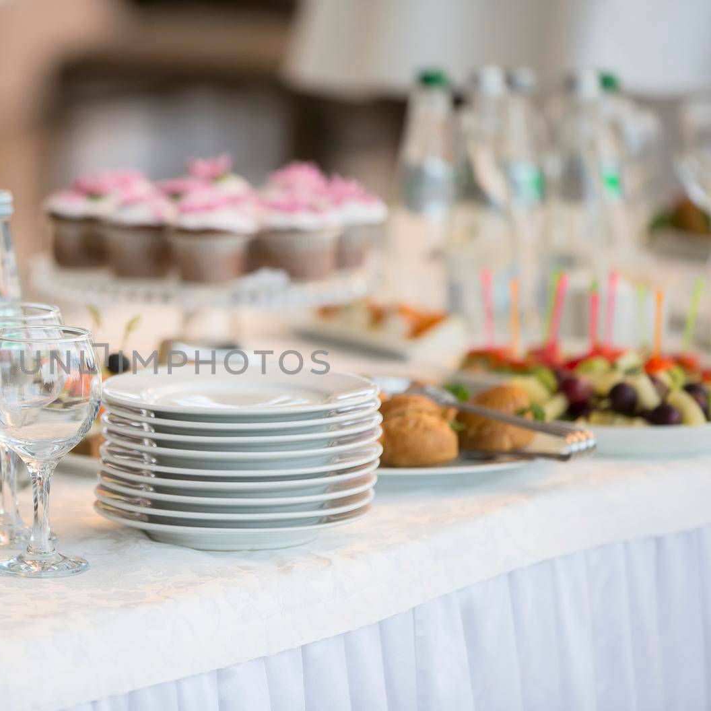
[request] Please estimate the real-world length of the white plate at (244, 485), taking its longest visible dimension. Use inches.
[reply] 7.2 inches
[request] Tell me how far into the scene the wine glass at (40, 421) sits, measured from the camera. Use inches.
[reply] 44.4 inches
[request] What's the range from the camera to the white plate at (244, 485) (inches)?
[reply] 47.6 inches
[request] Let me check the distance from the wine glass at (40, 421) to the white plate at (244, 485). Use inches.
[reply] 6.2 inches
